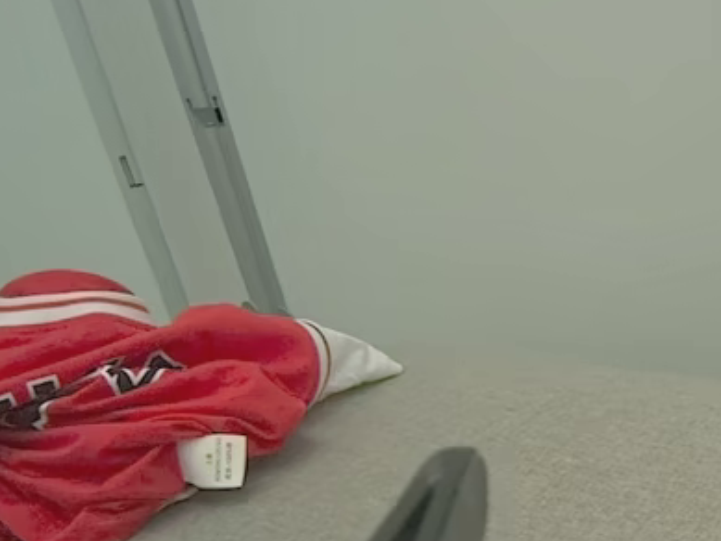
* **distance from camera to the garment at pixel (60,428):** 48.4 centimetres
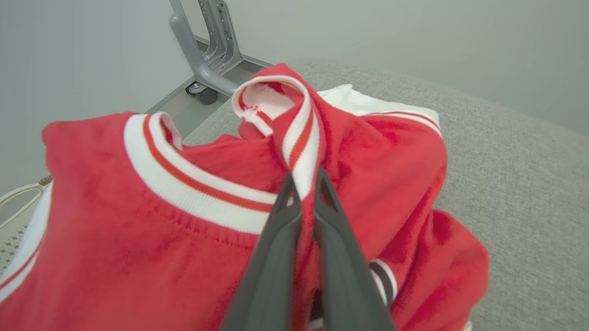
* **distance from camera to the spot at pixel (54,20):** 39.5 centimetres
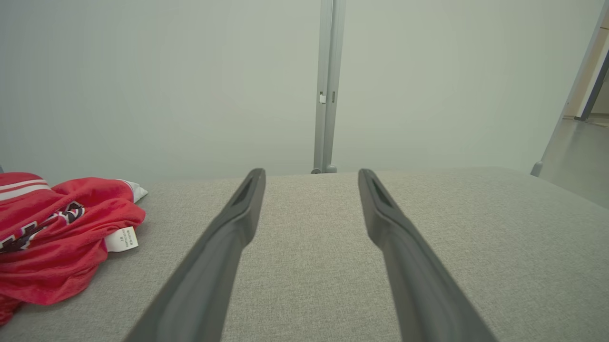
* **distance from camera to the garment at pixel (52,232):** 22.0 centimetres
